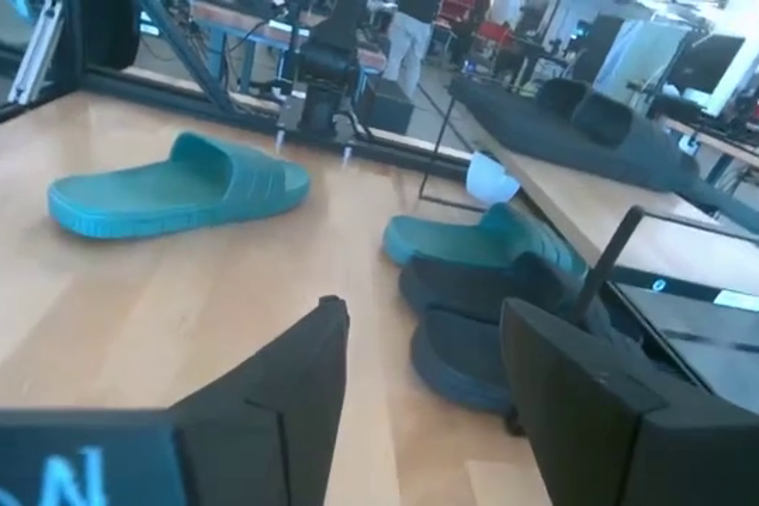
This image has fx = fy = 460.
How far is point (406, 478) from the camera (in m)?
0.276
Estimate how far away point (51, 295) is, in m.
0.323
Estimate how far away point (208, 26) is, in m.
1.932
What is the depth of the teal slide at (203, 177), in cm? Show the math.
Physical size ≈ 24.9 cm
Endpoints: (49, 203), (295, 163)
Size in the image = √((295 - 49)² + (203 - 163)²) = 249 px
Depth = focal length × physical size / size in the image = 460 × 24.9 / 249 = 46.0 cm
